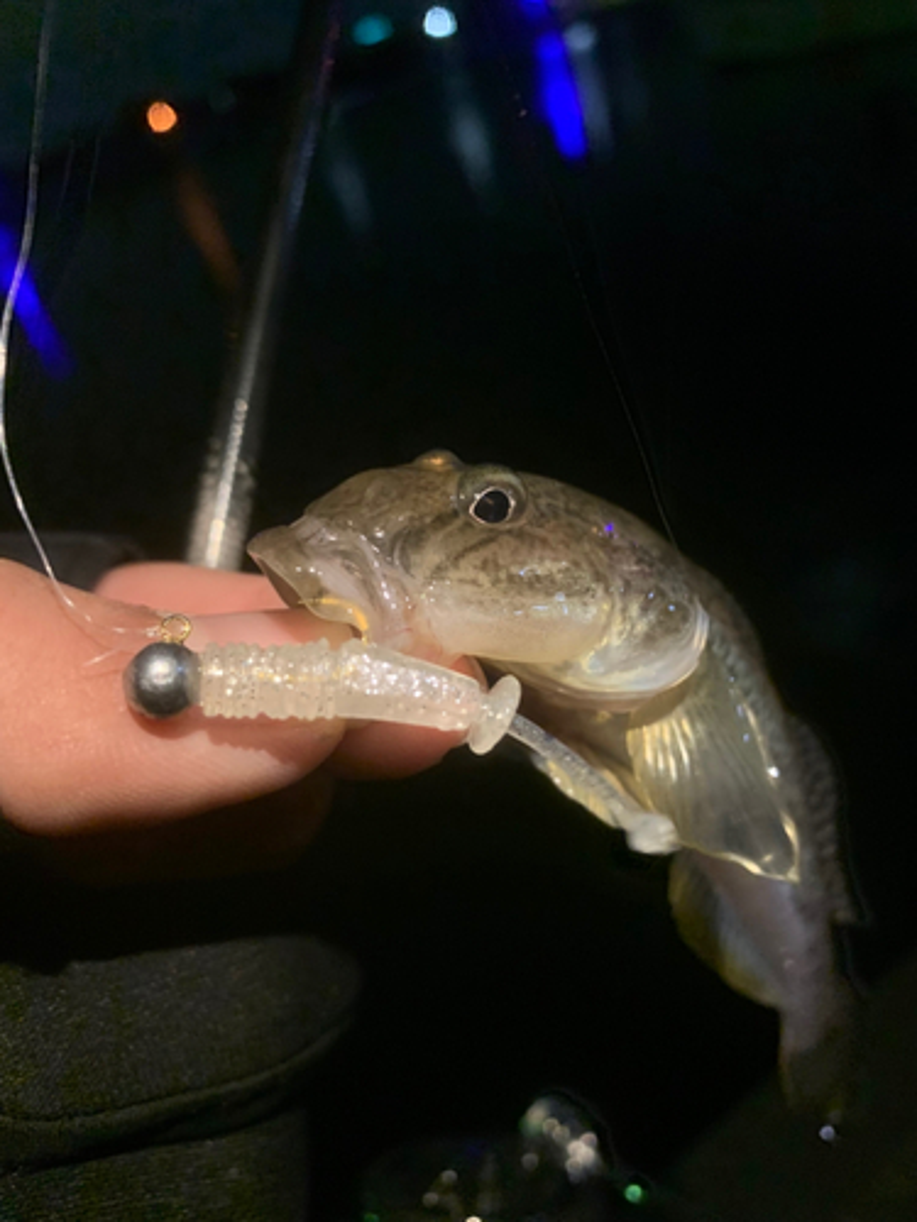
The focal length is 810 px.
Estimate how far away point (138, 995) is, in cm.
9.5
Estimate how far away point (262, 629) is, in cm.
7.3
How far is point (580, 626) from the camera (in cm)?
8.4
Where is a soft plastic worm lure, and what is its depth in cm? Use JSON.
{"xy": [370, 700], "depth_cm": 6.4}
